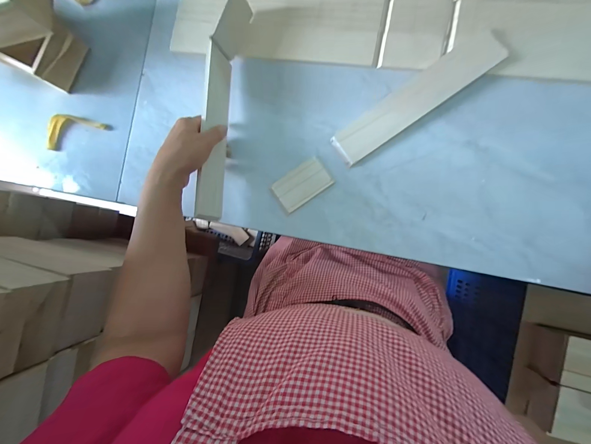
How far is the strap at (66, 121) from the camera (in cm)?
48.2
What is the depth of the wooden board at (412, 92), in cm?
38.2
